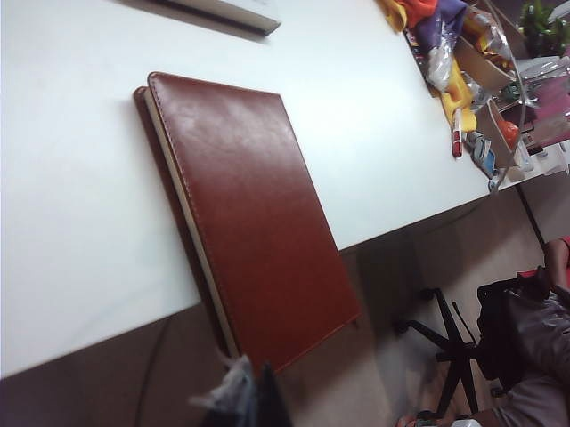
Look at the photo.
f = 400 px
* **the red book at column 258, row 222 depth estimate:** 29.8 centimetres
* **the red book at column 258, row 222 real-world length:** 21.3 centimetres
